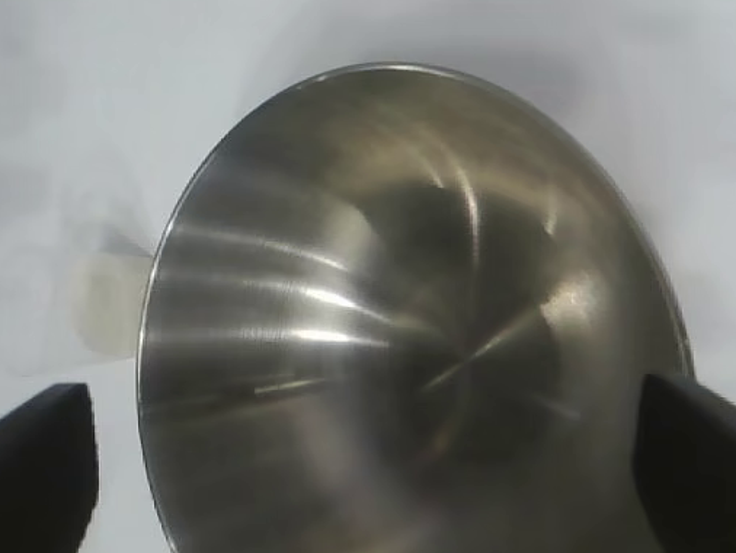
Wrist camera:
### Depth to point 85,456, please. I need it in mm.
Maybe 117 millimetres.

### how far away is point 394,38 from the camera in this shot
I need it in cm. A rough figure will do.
About 33 centimetres from the camera.

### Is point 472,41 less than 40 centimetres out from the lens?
yes

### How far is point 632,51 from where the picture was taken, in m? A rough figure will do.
Approximately 0.28 metres.

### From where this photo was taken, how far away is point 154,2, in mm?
415 millimetres from the camera.

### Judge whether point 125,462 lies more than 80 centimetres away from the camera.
no

